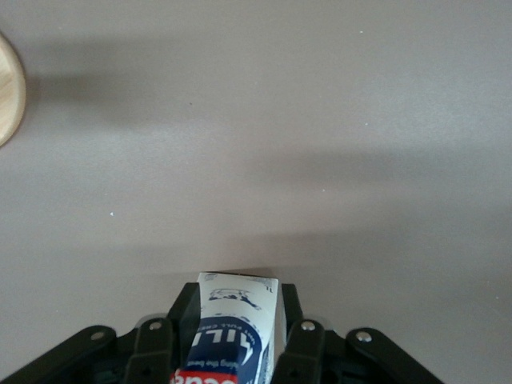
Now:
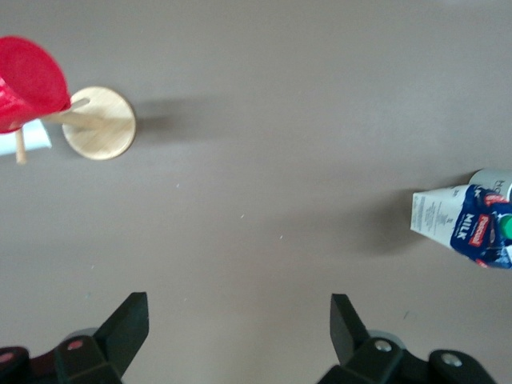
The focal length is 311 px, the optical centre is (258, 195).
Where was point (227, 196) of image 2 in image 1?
[208, 238]
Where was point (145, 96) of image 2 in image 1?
[42, 30]
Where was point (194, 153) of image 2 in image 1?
[143, 151]
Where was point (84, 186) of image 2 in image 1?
out of view
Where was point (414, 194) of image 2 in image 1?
out of view
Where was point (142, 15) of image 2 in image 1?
out of view
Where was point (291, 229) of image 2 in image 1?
[329, 303]
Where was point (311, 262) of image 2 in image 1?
hidden
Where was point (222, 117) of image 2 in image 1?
[200, 79]
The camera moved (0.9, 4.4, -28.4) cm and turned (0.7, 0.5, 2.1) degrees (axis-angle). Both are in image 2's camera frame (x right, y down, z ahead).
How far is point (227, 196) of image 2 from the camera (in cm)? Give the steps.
In image 1: (208, 238)
Lens distortion: small
Corrected for the turn = (208, 238) rotated by (-0.7, -0.5, -2.1) degrees = (207, 244)
Shift in y = 244 - 196 = 48 px
Pixels from centre = 244 - 195 = 49 px
Depth = (focal length * move down - pixels from centre * move ahead) / shift = (311 * 4.4 - 49 * (-28.4)) / 48 = (1368.4 - (-1391.6)) / 48 = 2760 / 48 = 57.5 cm
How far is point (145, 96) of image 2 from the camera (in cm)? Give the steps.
In image 1: (42, 30)
Lens distortion: small
Corrected for the turn = (42, 30) rotated by (-0.7, -0.5, -2.1) degrees = (33, 42)
Shift in x = 33 - 145 = -112 px
Pixels from centre = 33 - 258 = -225 px
Depth = (focal length * move right - pixels from centre * move ahead) / shift = (311 * 0.9 - (-225) * (-28.4)) / (-112) = (279.9 - 6390) / (-112) = -6110.1 / (-112) = 54.6 cm
